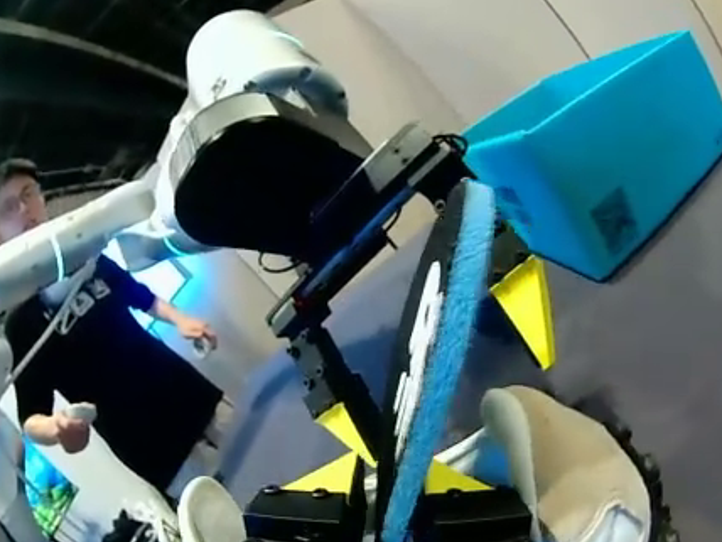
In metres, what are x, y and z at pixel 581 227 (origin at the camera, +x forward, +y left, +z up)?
(0.242, -0.172, 0.041)

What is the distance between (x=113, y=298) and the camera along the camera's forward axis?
0.809 m

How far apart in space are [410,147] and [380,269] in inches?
26.02

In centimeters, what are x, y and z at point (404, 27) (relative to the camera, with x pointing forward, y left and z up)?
(151.7, -18.6, 127.0)

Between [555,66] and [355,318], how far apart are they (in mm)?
1688

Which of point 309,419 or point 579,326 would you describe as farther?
point 309,419

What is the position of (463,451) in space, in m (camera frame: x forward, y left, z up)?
(0.119, -0.039, -0.068)

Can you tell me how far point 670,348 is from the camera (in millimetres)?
155

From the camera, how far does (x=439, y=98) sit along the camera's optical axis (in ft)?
5.380

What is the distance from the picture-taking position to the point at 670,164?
0.741 ft

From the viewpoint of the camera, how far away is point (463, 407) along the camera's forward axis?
26.1cm

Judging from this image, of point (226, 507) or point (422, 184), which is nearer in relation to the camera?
point (226, 507)

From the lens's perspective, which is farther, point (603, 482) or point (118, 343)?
point (118, 343)

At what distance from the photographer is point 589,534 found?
0.056 m

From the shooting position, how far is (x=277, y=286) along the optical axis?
199.3 centimetres

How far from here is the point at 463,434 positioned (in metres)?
0.236

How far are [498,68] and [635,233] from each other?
166.5 centimetres

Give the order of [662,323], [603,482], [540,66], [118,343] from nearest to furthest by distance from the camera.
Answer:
[603,482] → [662,323] → [118,343] → [540,66]

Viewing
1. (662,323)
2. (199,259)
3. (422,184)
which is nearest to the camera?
(422,184)

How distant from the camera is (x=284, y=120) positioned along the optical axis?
0.409 ft

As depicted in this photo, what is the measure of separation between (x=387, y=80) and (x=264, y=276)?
4.055 feet

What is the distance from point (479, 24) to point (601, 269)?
5.747 feet

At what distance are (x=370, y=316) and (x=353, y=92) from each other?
130.6 cm
